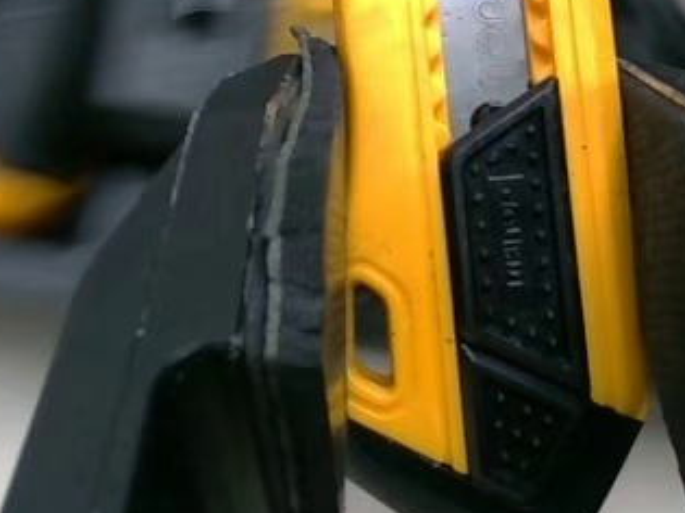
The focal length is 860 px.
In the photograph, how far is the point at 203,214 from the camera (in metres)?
0.066

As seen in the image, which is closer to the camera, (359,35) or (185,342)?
(185,342)

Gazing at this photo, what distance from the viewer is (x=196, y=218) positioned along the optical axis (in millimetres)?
66

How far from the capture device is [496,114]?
8.5cm

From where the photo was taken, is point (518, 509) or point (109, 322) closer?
point (109, 322)

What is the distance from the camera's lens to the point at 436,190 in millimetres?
86

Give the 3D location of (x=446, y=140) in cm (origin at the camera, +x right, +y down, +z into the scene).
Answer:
(1.1, -1.2, 8.7)

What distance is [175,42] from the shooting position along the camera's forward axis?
16.9cm

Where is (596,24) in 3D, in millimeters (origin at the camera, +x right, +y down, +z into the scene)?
(27, -24, 86)

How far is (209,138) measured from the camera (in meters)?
0.075

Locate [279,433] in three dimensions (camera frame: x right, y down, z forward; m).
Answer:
(-0.004, 0.012, 0.062)

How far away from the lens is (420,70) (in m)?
0.088

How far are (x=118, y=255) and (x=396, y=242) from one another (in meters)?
0.031

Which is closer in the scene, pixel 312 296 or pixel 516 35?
pixel 312 296

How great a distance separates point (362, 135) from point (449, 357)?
0.95 inches

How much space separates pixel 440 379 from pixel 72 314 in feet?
0.125

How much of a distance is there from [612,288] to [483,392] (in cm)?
1.6

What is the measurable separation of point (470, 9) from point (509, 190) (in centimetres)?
2.0

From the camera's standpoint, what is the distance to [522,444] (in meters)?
0.086

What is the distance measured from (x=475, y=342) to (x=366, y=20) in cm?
3.5

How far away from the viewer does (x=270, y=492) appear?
66 millimetres
